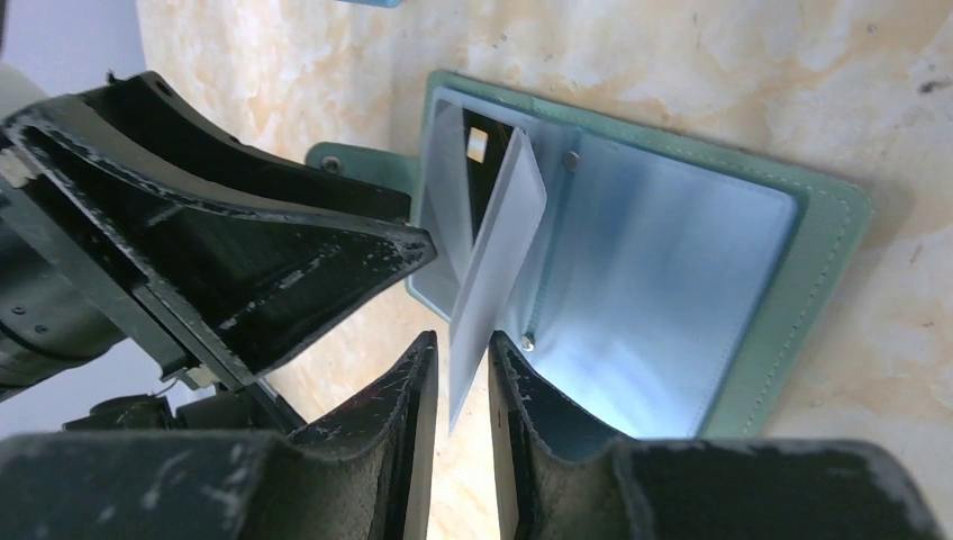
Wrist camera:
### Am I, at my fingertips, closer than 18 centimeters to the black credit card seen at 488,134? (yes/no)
Yes.

